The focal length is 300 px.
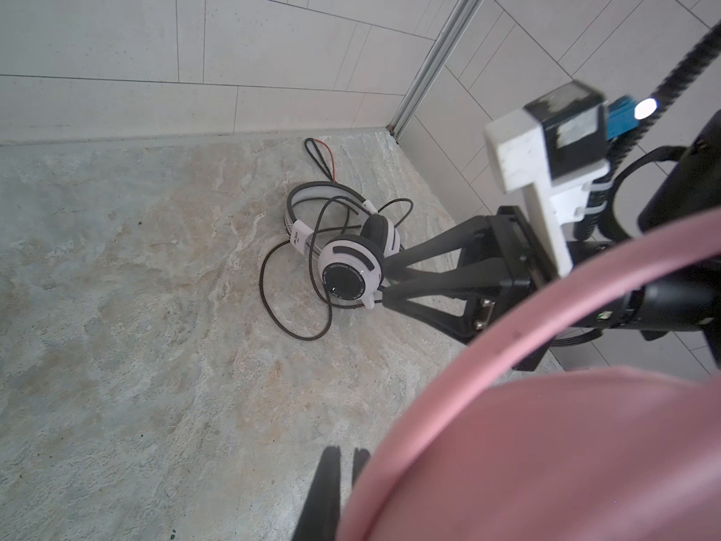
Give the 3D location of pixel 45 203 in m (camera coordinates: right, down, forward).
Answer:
(-0.395, -0.079, 0.357)

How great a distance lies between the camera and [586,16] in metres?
0.570

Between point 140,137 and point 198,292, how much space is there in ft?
0.945

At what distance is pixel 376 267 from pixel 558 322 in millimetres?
373

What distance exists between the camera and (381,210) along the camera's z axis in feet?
2.035

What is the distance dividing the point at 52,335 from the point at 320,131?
0.583 metres

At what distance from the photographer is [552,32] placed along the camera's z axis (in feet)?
1.984

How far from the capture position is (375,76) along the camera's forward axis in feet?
2.306

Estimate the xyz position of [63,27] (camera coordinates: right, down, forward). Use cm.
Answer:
(-34.9, -26.7, 34.6)

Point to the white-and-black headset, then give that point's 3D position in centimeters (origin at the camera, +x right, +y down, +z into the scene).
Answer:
(349, 267), at (-1.8, -0.2, 42.4)

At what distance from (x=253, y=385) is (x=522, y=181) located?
0.344 metres

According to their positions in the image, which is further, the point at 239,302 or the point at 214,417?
the point at 239,302

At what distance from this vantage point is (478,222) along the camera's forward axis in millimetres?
232

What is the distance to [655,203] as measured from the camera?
7.49 inches

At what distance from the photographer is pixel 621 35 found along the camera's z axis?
547 mm

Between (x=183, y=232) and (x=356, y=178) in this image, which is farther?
(x=356, y=178)

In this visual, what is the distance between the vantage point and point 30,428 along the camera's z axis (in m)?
0.255

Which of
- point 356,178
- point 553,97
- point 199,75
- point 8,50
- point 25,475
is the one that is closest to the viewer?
point 553,97
